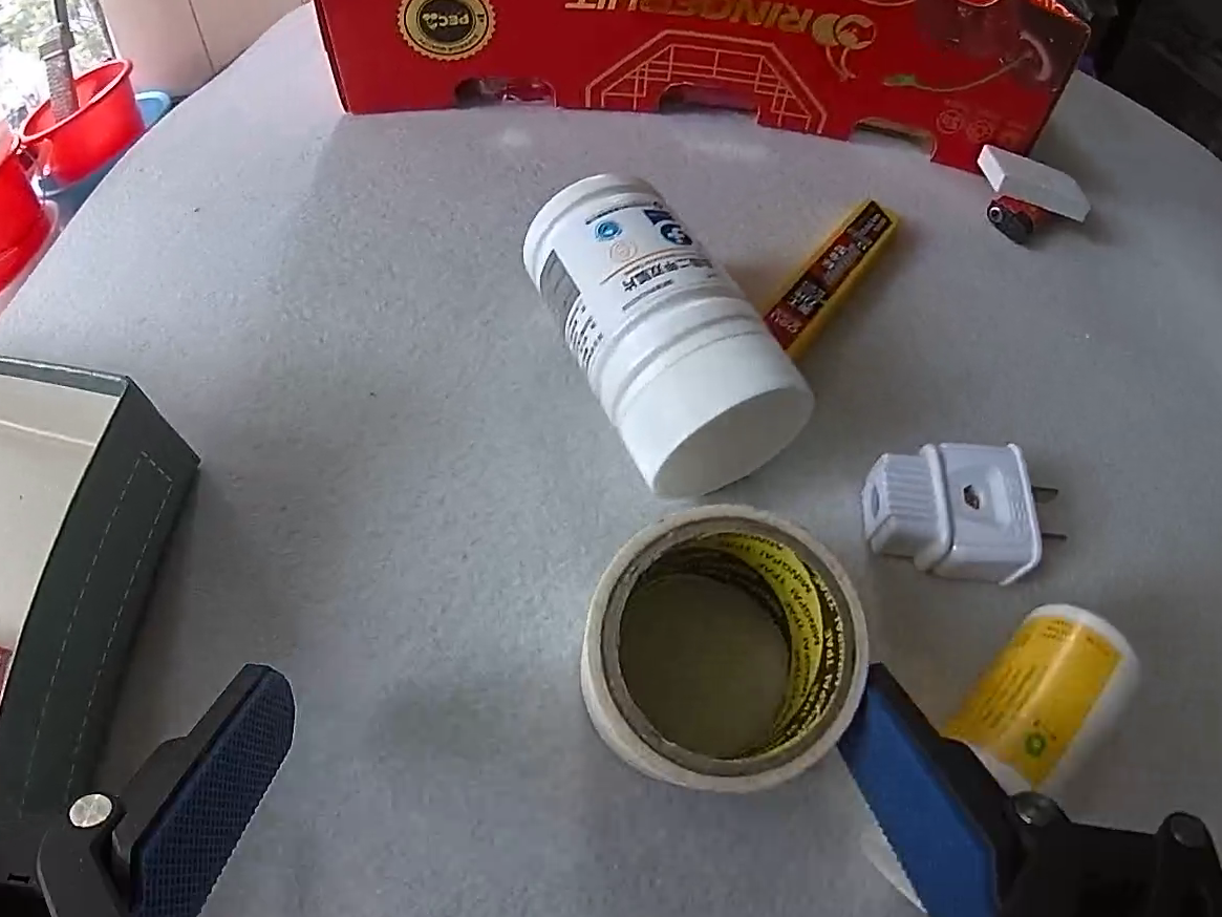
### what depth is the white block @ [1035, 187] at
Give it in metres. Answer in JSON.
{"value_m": 0.182}

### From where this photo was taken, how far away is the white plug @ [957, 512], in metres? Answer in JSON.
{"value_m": 0.123}

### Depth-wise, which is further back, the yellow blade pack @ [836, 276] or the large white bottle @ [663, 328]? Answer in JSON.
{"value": "yellow blade pack"}

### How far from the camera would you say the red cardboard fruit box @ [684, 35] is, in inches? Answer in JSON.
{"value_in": 7.1}

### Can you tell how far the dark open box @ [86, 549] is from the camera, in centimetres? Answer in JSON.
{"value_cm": 10.5}

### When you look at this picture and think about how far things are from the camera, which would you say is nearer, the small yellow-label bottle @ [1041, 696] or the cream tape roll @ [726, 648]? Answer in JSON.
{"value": "small yellow-label bottle"}

